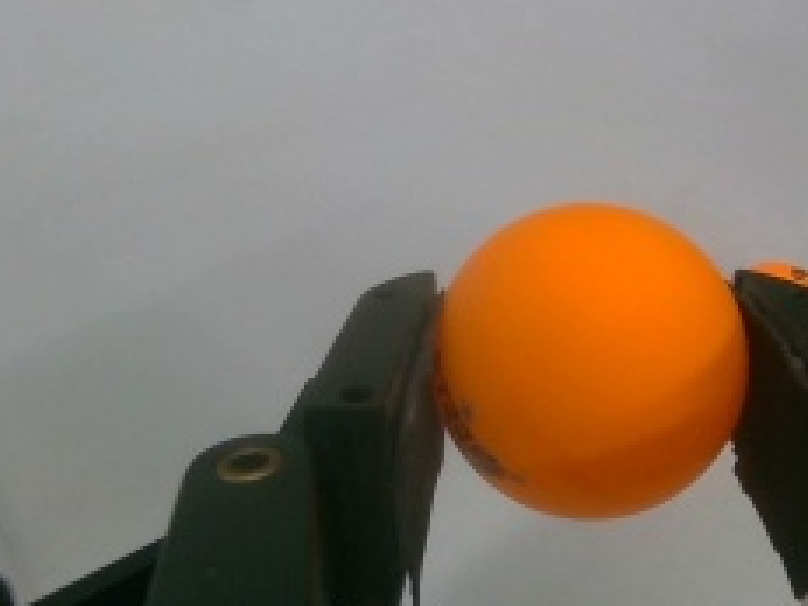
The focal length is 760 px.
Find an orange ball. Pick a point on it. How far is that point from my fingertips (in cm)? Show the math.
Where the fingertips would meet: at (575, 337), depth ≈ 11.4 cm
Orange ball: at (589, 324), depth ≈ 7.2 cm
Forward = object depth - fingertip depth = 7.2 - 11.4 = -4.2 cm
Right of the fingertips ≈ -0.2 cm
Down from the fingertips ≈ -0.4 cm
Distance = √(forward² + right² + down²) = √((-4.2)² + (-0.2)² + (-0.4)²) = 4.2 cm
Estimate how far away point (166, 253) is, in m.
0.215
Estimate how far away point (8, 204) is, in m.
0.209
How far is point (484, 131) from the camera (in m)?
0.286
